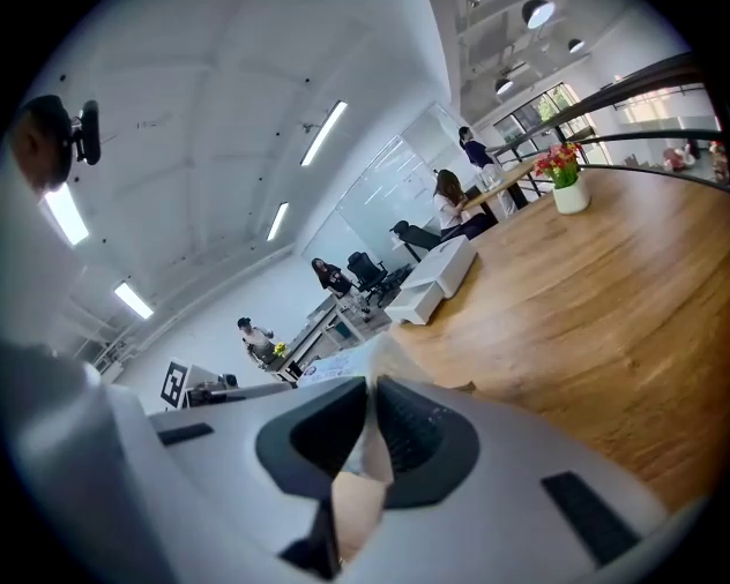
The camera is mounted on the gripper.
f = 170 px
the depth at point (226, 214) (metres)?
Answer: ~3.09 m
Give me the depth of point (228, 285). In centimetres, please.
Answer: ~364 cm
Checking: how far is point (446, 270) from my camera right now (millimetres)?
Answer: ~480 mm
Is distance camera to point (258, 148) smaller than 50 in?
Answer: no
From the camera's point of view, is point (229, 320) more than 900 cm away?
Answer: no
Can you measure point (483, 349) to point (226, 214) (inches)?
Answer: ~185 in
